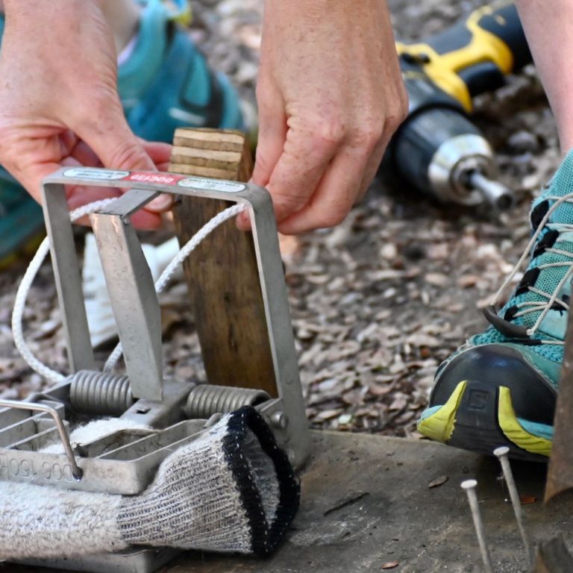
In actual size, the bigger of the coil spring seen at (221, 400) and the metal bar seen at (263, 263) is the metal bar.
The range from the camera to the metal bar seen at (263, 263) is 946 mm.
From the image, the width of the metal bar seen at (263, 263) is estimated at 116 mm.
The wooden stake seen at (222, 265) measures 43 mm across.
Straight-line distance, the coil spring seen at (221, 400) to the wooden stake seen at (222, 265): 105 mm.
